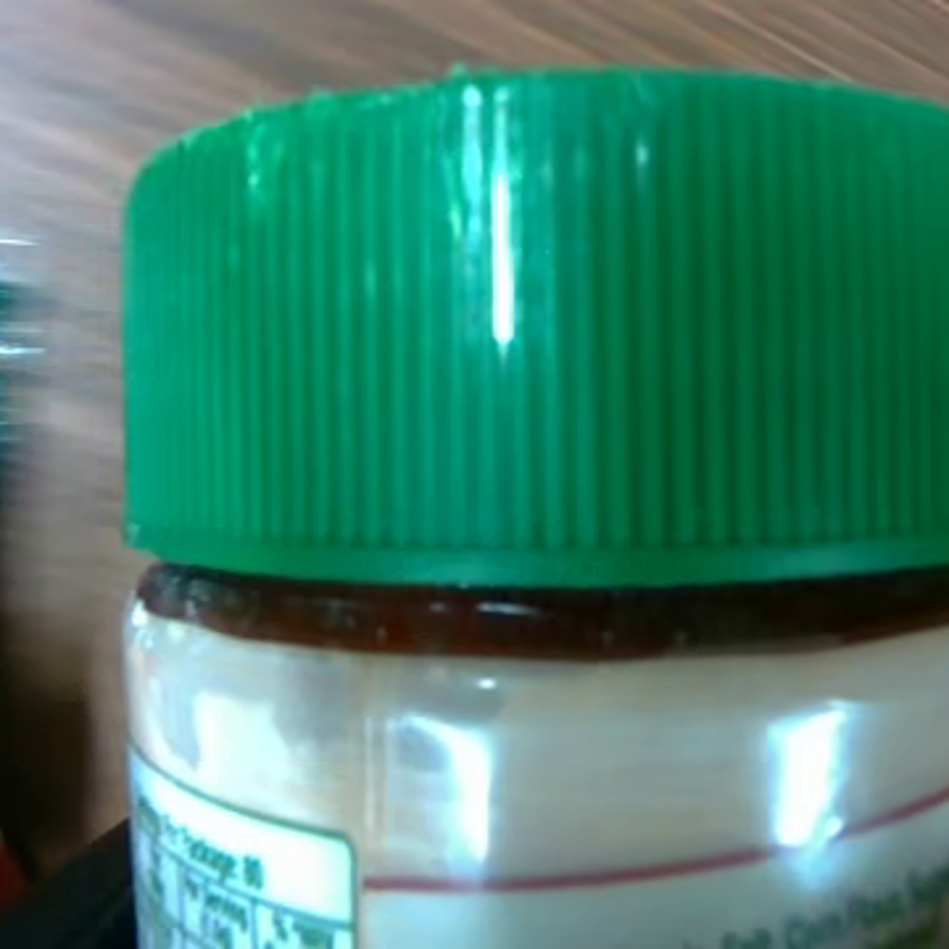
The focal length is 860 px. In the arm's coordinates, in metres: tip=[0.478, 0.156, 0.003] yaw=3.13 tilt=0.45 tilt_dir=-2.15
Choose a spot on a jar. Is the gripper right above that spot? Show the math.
Jar: pixel (594, 531)
Where the gripper would land: (563, 742)
Error right in the image ≈ -0.010 m (measured in the arm's xy plane; from this camera angle, the point appears right of the landing spot)
Error up in the image ≈ 0.034 m
Image right, in the arm's axes = (cos(yaw), sin(yaw)) = (cos(3.13), sin(3.13)) = (-1.000, 0.012)
Image up, in the arm's axes = (-sin(yaw), cos(yaw)) = (-0.012, -1.000)
Move = error right × image right + error up × image up = -0.010 × (-1.000, 0.012) + 0.034 × (-0.012, -1.000) = (0.010, -0.034) m
New position = tip + move = (0.478, 0.156) + (0.010, -0.034) = (0.488, 0.122) m
Length of the move = √(0.010² + (-0.034)²) = 0.035 m
Lined up (within 0.02 m)? 0.035 ≥ 0.02, so no
